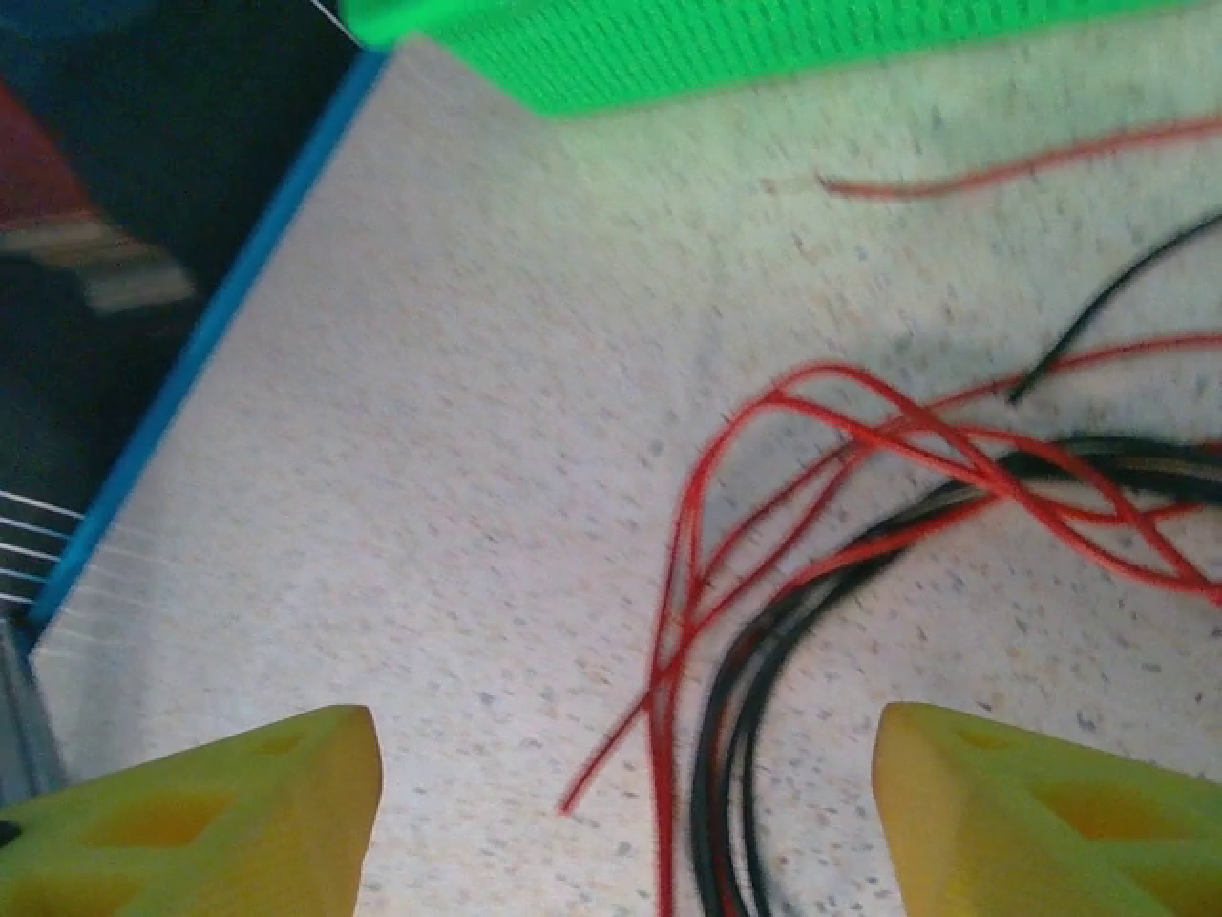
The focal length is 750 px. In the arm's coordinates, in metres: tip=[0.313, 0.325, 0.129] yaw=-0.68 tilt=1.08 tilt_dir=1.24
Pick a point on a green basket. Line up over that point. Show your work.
Green basket: at (562, 56)
Spot straight below the gripper: (887, 810)
Error right in the picture ≈ -0.059 m
Error up in the picture ≈ 0.274 m
Picture right, in the arm's axes = (cos(yaw), sin(yaw)) = (cos(-0.68), sin(-0.68)) = (0.778, -0.629)
Picture up, in the arm's axes = (-sin(yaw), cos(yaw)) = (0.629, 0.778)
Move = error right × picture right + error up × picture up = -0.059 × (0.778, -0.629) + 0.274 × (0.629, 0.778) = (0.126, 0.250) m
Goal = tip + move = (0.313, 0.325) + (0.126, 0.250) = (0.439, 0.575) m
Distance to move = √(0.126² + 0.250²) = 0.280 m
Lined up already (within 0.02 m)? 0.280 ≥ 0.02, so no
